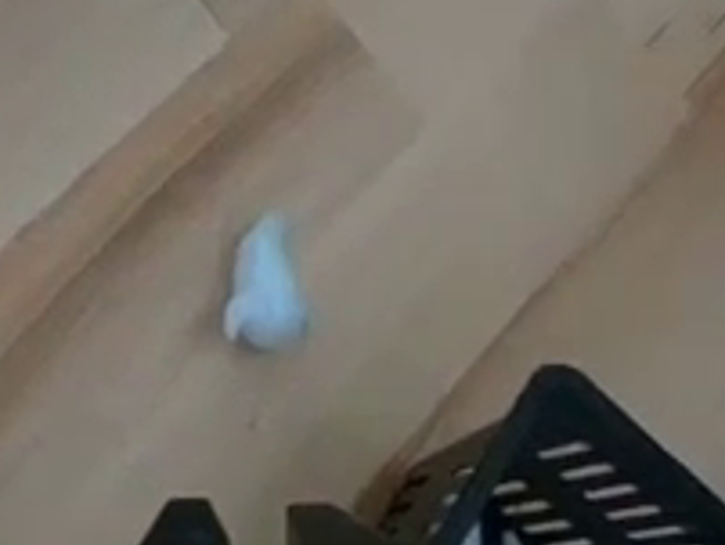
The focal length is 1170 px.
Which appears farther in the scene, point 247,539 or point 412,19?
point 412,19

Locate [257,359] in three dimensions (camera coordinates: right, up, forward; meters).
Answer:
(-0.023, -0.019, 0.254)

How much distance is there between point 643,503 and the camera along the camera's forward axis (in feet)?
0.801

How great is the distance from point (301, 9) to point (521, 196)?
0.231 feet

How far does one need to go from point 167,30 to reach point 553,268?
0.110 m

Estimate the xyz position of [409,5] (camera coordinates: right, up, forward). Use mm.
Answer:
(10, 63, 290)

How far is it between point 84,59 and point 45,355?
64 millimetres

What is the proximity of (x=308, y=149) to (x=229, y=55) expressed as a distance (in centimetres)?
2.7

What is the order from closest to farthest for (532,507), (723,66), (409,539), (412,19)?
(409,539)
(532,507)
(412,19)
(723,66)

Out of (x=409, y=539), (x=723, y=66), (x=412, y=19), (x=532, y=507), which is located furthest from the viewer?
(x=723, y=66)

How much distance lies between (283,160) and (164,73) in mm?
33

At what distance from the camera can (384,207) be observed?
27.6cm

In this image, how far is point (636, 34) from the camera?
323mm

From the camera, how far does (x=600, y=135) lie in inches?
12.25

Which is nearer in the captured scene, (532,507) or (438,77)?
(532,507)

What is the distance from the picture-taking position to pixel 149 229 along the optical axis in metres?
0.247

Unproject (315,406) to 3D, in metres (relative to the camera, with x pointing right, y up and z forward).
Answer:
(-0.011, -0.030, 0.259)

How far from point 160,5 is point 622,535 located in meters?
0.151

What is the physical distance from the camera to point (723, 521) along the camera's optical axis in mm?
241

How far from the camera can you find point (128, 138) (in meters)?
0.248

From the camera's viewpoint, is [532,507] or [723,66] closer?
[532,507]

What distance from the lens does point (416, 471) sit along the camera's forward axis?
0.847 ft

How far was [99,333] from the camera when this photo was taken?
237 millimetres
